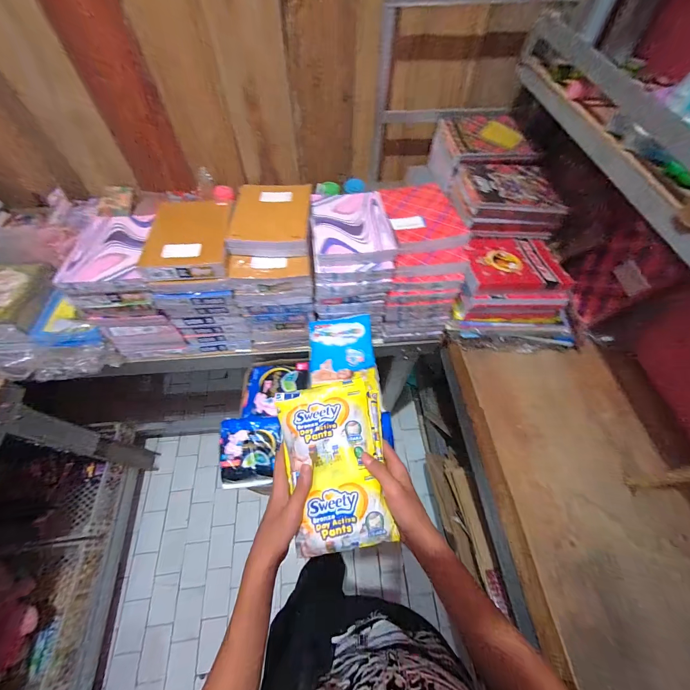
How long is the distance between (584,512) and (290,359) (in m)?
0.745

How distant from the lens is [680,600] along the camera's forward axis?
0.564m

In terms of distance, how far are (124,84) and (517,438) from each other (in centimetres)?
141.0

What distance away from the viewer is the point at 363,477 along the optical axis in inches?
15.98

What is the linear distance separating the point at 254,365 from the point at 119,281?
341 millimetres

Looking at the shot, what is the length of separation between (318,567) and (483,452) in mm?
694

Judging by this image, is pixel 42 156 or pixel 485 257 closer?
pixel 485 257

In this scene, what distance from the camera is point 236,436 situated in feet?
2.008

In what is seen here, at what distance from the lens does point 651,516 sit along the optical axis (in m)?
0.624

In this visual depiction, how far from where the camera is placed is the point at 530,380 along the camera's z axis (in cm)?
80.2

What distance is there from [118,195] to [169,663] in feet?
5.243

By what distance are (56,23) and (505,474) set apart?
4.947 feet

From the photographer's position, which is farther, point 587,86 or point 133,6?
point 133,6

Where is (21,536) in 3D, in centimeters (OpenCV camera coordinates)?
(-104.7, 61.9, 97.1)

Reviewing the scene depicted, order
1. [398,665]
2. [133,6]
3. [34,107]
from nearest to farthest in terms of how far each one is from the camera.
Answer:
[398,665] < [133,6] < [34,107]

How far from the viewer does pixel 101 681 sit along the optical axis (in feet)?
3.273

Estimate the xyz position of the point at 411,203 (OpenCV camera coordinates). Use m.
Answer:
(0.157, -0.331, 0.704)

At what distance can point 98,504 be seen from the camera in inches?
41.64

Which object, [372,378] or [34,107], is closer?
[372,378]

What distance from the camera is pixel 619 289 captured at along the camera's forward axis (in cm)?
75.6

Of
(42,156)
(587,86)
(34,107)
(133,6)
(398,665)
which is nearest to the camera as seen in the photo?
(398,665)

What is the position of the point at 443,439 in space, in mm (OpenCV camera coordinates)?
(380, 363, 1158)

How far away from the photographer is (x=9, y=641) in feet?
2.909
